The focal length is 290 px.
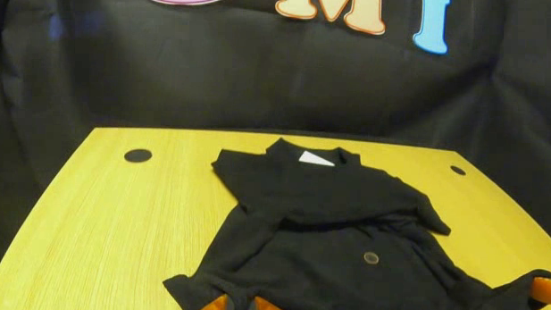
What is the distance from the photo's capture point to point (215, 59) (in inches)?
25.30

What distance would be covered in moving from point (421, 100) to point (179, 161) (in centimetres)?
78.1

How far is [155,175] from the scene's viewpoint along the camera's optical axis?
0.419 m

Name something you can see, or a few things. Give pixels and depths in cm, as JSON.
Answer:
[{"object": "yellow wooden table", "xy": [96, 255], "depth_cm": 24.5}, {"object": "black buttoned knit garment", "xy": [340, 255], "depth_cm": 30.0}]

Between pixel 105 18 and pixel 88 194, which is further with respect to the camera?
pixel 105 18

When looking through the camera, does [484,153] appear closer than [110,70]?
No

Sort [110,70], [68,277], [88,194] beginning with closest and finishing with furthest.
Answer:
1. [68,277]
2. [88,194]
3. [110,70]

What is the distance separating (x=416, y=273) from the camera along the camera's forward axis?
0.288 meters

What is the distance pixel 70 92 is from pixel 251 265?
2.245ft

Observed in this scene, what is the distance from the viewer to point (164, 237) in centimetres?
29.9

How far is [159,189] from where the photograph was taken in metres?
0.385

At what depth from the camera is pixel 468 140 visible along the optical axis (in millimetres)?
965

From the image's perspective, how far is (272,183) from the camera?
394mm

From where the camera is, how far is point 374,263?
0.296 metres

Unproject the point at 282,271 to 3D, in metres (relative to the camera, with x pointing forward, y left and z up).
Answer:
(0.269, -0.010, -0.135)

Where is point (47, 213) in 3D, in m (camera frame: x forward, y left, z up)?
(0.281, 0.303, -0.082)

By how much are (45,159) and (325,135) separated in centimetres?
83.8

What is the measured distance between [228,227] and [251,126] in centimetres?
47.9
